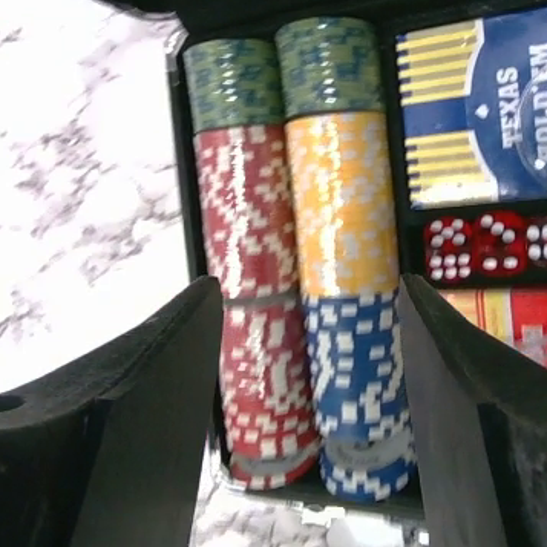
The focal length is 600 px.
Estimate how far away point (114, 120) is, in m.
0.321
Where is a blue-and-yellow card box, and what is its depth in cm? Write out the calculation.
Pixel: (465, 72)
Endpoints: (530, 10), (545, 196)
Span in pixels = sqrt((545 - 530)^2 + (196 - 10)^2) = 187 px
Real span: about 6.4 cm
Depth = focal length * real span / span in pixels = 600 * 6.4 / 187 = 20.5 cm
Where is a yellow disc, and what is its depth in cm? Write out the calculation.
Pixel: (339, 149)
Endpoints: (334, 113), (352, 293)
Span in pixels = sqrt((352 - 334)^2 + (293 - 113)^2) = 181 px
Real span: about 6.6 cm
Depth = focal length * real span / span in pixels = 600 * 6.6 / 181 = 21.9 cm
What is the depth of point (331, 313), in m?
0.223
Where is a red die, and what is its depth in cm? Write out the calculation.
Pixel: (448, 233)
Endpoints: (447, 218), (449, 280)
Span in pixels = sqrt((449 - 447)^2 + (280 - 218)^2) = 62 px
Real span: about 2.3 cm
Depth = focal length * real span / span in pixels = 600 * 2.3 / 62 = 22.3 cm
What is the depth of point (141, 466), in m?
0.086
